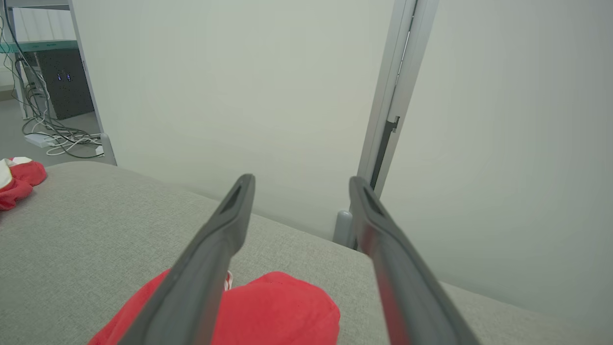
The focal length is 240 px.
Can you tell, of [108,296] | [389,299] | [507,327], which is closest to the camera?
[389,299]

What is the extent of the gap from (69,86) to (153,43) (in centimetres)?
143.2

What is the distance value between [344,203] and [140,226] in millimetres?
431

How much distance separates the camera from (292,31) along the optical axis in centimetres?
49.2

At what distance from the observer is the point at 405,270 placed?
66 mm

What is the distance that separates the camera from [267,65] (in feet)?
1.781

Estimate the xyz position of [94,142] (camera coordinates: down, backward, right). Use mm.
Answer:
(-174, -1330, -1217)

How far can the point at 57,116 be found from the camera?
1476mm

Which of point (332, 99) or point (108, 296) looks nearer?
point (108, 296)

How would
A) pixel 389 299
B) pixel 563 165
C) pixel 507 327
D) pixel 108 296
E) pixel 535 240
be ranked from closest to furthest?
pixel 389 299 → pixel 108 296 → pixel 507 327 → pixel 563 165 → pixel 535 240

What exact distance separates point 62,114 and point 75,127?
14.7 centimetres

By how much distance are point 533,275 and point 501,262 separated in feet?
0.216

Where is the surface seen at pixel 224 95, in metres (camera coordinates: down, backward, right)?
(-0.201, -0.621, -0.215)

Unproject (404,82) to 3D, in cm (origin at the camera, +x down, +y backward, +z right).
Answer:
(-17.2, -45.7, 18.7)

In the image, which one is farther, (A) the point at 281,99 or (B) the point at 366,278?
(A) the point at 281,99

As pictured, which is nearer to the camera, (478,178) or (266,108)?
(478,178)

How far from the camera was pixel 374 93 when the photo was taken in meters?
0.481

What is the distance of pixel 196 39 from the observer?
1.922 feet

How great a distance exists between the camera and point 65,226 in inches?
12.33

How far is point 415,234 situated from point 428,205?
8.4 centimetres

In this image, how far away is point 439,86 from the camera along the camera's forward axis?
43.3 centimetres

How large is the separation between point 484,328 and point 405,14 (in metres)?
0.477

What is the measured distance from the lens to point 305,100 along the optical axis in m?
0.541
